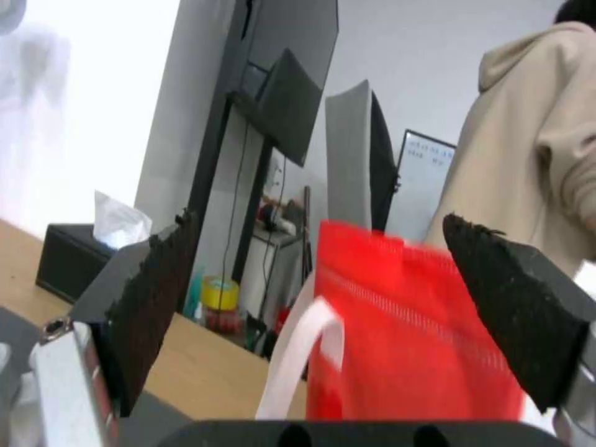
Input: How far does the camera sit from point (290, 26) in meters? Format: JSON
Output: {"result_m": 1.05}
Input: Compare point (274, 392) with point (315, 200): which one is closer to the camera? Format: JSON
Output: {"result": "point (274, 392)"}
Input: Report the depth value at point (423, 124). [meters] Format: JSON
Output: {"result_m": 2.75}
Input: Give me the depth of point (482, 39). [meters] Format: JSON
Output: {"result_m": 2.62}
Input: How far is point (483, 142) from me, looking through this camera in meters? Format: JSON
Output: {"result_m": 0.78}
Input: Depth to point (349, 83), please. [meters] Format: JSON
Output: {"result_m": 2.88}
